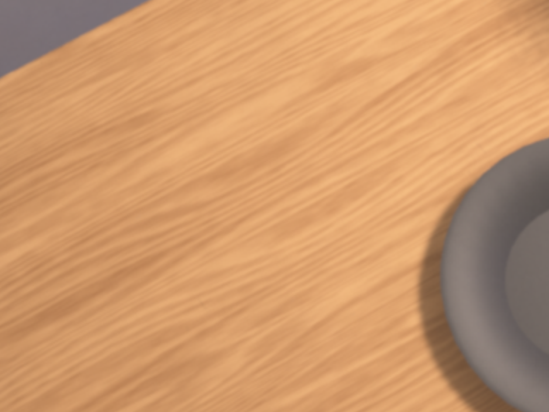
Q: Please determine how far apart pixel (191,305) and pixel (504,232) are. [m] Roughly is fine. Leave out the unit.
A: 0.15
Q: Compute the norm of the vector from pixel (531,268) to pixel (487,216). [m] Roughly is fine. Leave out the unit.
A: 0.03
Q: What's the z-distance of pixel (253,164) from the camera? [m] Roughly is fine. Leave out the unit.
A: 0.57
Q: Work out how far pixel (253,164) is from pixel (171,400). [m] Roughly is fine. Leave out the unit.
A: 0.12
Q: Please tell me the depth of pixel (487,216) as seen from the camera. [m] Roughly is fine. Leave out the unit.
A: 0.55
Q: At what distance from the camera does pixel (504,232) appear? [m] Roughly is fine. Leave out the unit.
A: 0.55
